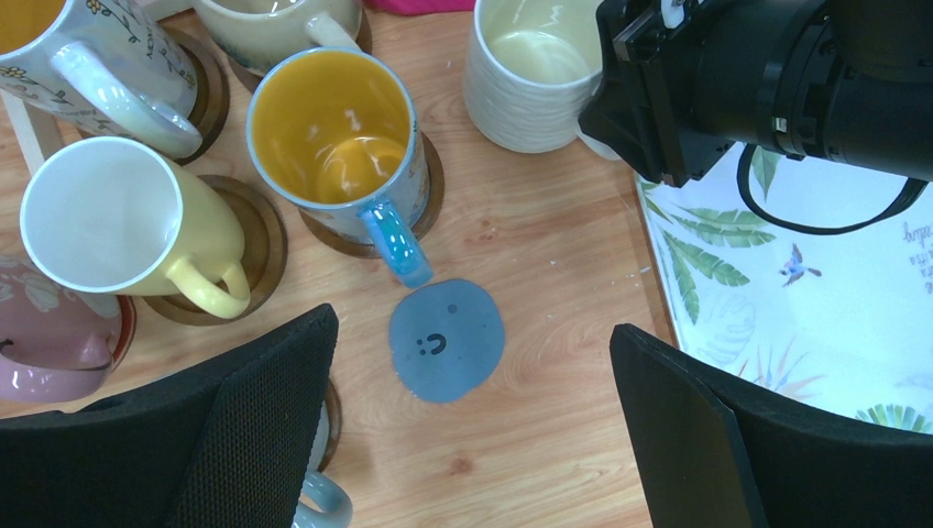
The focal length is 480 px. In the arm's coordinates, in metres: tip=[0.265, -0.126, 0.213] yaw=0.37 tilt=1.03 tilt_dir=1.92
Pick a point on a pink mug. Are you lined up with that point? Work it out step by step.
Pink mug: pixel (44, 341)
Going straight down, the gripper lands at: (467, 336)
Offset right in the picture ≈ -0.236 m
Offset up in the picture ≈ -0.008 m
Picture right, in the arm's axes = (cos(yaw), sin(yaw)) = (cos(0.37), sin(0.37)) = (0.932, 0.362)
Picture up, in the arm's axes = (-sin(yaw), cos(yaw)) = (-0.362, 0.932)
Move = offset right × picture right + offset up × picture up = -0.236 × (0.932, 0.362) + (-0.008) × (-0.362, 0.932) = (-0.217, -0.093) m
Goal = tip + move = (0.265, -0.126) + (-0.217, -0.093) = (0.048, -0.219) m
Length of the move = √((-0.217)² + (-0.093)²) = 0.236 m
Lined up (within 0.02 m)? 0.236 ≥ 0.02, so no
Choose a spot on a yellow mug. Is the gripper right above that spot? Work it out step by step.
Yellow mug: pixel (121, 221)
Going straight down, the gripper lands at: (467, 336)
Offset right in the picture ≈ -0.220 m
Offset up in the picture ≈ 0.066 m
Picture right, in the arm's axes = (cos(yaw), sin(yaw)) = (cos(0.37), sin(0.37)) = (0.932, 0.362)
Picture up, in the arm's axes = (-sin(yaw), cos(yaw)) = (-0.362, 0.932)
Move = offset right × picture right + offset up × picture up = -0.220 × (0.932, 0.362) + 0.066 × (-0.362, 0.932) = (-0.229, -0.018) m
Goal = tip + move = (0.265, -0.126) + (-0.229, -0.018) = (0.036, -0.144) m
Length of the move = √((-0.229)² + (-0.018)²) = 0.230 m
Lined up (within 0.02 m)? 0.230 ≥ 0.02, so no
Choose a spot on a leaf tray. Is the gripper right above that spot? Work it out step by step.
Leaf tray: pixel (793, 319)
Going straight down, the gripper lands at: (467, 336)
Offset right in the picture ≈ 0.244 m
Offset up in the picture ≈ 0.017 m
Picture right, in the arm's axes = (cos(yaw), sin(yaw)) = (cos(0.37), sin(0.37)) = (0.932, 0.362)
Picture up, in the arm's axes = (-sin(yaw), cos(yaw)) = (-0.362, 0.932)
Move = offset right × picture right + offset up × picture up = 0.244 × (0.932, 0.362) + 0.017 × (-0.362, 0.932) = (0.221, 0.104) m
Goal = tip + move = (0.265, -0.126) + (0.221, 0.104) = (0.486, -0.022) m
Length of the move = √(0.221² + 0.104²) = 0.244 m
Lined up (within 0.02 m)? 0.244 ≥ 0.02, so no
